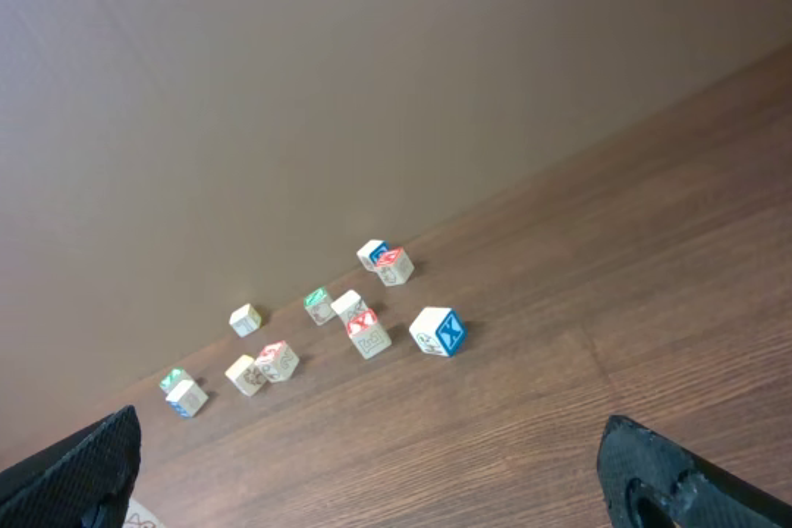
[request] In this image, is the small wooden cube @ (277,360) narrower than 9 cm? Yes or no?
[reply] yes
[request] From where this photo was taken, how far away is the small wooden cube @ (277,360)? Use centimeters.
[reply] around 52 cm
